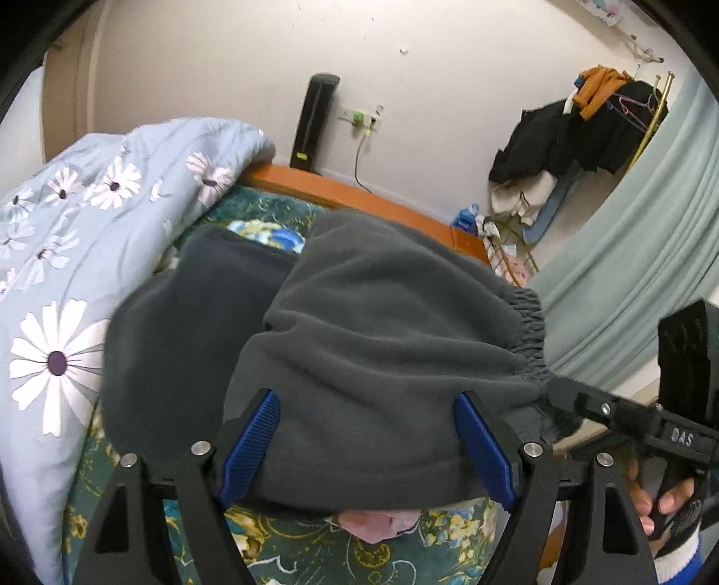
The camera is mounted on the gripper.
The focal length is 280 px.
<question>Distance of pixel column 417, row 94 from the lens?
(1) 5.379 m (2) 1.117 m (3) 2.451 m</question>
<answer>(2)</answer>
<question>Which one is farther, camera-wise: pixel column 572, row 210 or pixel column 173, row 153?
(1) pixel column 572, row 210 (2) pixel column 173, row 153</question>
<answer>(1)</answer>
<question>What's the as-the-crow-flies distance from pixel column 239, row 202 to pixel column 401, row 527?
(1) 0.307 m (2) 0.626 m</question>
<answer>(2)</answer>
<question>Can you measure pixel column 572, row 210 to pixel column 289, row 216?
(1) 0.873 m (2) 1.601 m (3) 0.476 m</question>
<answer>(2)</answer>
